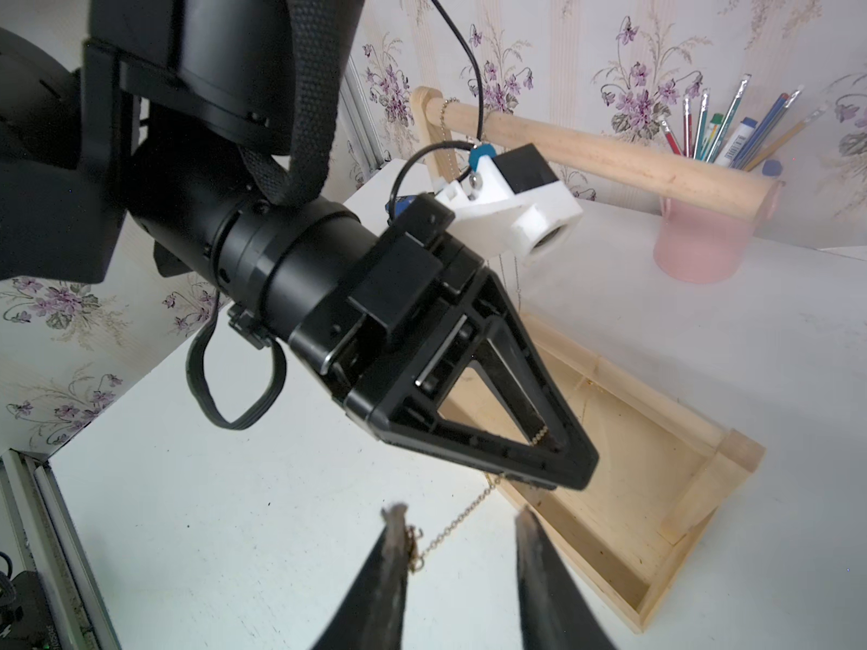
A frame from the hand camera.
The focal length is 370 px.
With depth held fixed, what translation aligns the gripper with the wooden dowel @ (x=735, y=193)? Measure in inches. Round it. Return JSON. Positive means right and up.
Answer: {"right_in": 5, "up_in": 3}
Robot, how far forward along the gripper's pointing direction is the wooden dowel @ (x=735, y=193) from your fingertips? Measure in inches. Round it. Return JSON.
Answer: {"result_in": 4}
